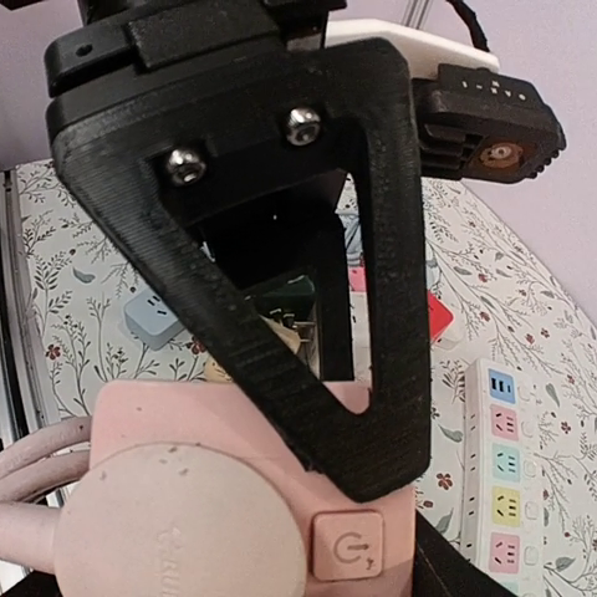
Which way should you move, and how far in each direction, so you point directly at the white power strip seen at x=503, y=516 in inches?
Slide 8.5 inches to the right and 7.6 inches down.
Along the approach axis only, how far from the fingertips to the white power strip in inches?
Around 4.3 inches to go.
